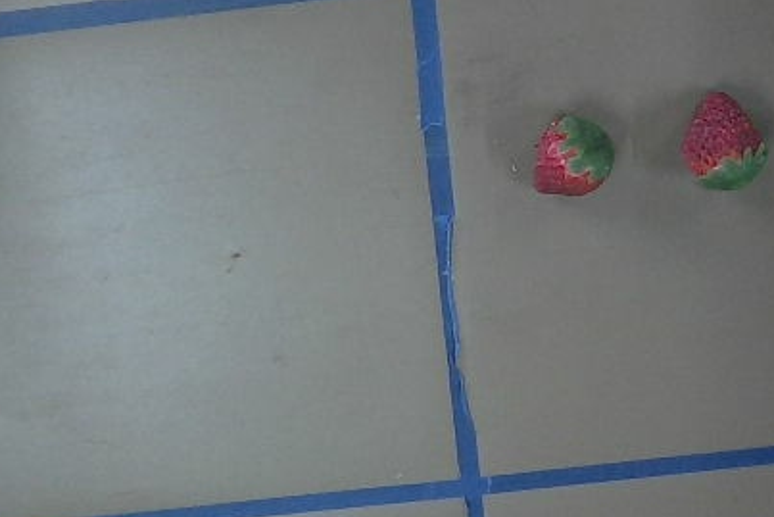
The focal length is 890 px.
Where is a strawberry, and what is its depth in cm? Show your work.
Pixel: (723, 145)
Opposite edges: (693, 117), (754, 178)
Size in pixels = √((754 − 693)² + (178 − 117)²) = 86 px
True size ≈ 3.4 cm
Depth = focal length × true size / size in pixels = 890 × 3.4 / 86 = 35.2 cm
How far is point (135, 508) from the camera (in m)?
0.43
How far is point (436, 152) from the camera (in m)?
0.38
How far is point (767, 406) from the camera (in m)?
0.42
